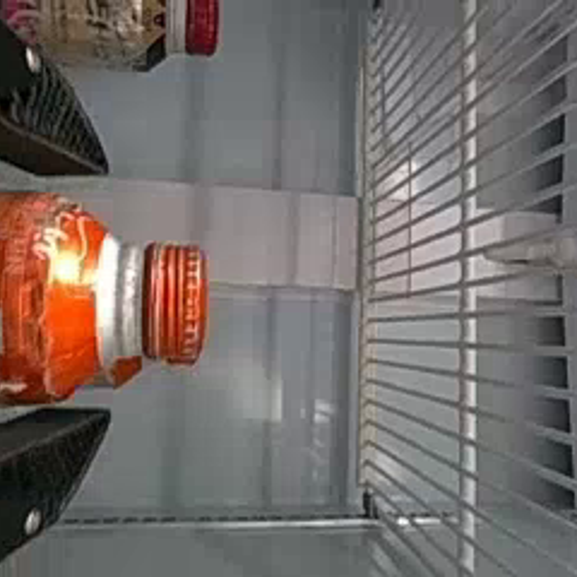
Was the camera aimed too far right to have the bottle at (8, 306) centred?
yes
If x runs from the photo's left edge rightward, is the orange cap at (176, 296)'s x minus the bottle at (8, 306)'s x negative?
no
